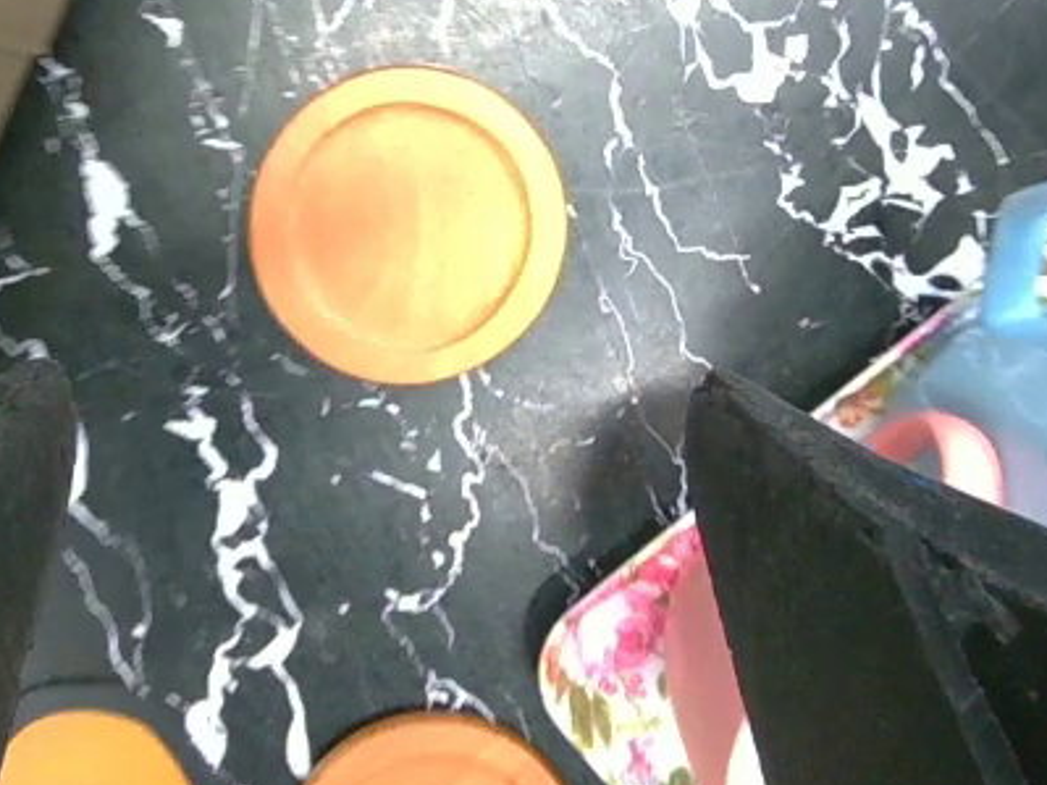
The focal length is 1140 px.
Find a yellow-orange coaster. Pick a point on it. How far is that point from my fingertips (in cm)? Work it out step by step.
Where the fingertips would meet: at (375, 380), depth ≈ 14.9 cm
Yellow-orange coaster: at (410, 200), depth ≈ 32.3 cm
Ahead = object depth - fingertip depth = 32.3 - 14.9 = 17.4 cm
Right of the fingertips ≈ 0.7 cm
Down from the fingertips ≈ -3.0 cm
Distance = √(ahead² + right² + down²) = √(17.4² + 0.7² + (-3.0)²) = 17.7 cm
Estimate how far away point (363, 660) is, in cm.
34.1
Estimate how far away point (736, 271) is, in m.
0.33
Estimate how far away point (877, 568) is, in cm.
9.2
